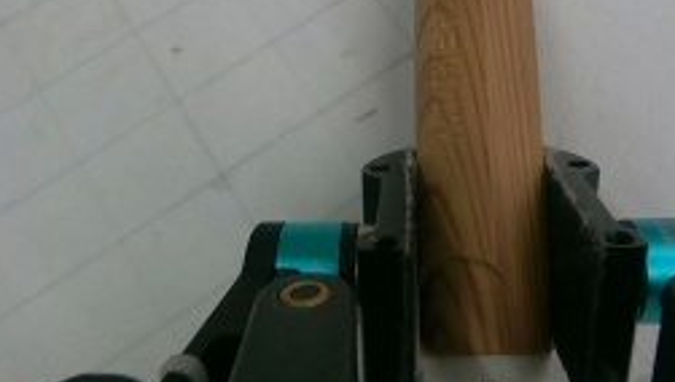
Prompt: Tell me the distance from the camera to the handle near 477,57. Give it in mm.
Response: 84 mm.

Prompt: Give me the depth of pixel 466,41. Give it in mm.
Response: 85 mm.

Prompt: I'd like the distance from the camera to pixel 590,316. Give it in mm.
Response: 68 mm.

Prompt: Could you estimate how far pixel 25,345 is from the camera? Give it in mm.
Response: 122 mm.

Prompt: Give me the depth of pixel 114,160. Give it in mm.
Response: 127 mm.

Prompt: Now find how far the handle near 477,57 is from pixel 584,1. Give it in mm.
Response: 51 mm.

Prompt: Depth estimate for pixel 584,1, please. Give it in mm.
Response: 118 mm.

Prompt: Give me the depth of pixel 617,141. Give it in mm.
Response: 111 mm.

